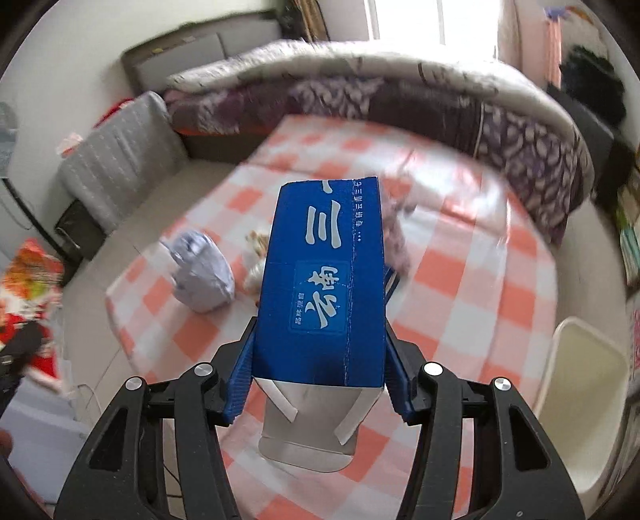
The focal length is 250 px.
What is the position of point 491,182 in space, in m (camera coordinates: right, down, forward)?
(0.320, -0.146, 0.365)

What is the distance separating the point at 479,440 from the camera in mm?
51

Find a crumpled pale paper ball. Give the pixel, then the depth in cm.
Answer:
[203,277], 24.2 cm

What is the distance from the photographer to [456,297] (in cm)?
25.4

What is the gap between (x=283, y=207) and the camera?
12.6 cm

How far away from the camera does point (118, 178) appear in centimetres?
90.5

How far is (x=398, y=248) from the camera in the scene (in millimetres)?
287

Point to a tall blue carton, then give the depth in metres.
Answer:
(323,280), 0.103 metres

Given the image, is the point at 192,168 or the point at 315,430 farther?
the point at 192,168

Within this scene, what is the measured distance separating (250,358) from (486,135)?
1.894ft

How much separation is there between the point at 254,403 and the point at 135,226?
1.158 metres

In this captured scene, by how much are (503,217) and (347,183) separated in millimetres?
333

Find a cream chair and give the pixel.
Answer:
(585, 384)

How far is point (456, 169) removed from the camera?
1.282 ft

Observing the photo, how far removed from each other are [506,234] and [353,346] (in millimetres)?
338

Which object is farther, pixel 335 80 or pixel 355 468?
pixel 335 80

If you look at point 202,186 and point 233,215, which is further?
point 202,186

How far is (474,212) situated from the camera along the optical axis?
32.1 cm

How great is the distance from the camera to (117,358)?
54.7 centimetres

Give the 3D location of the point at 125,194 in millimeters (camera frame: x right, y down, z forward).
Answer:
(-1024, -349, 975)
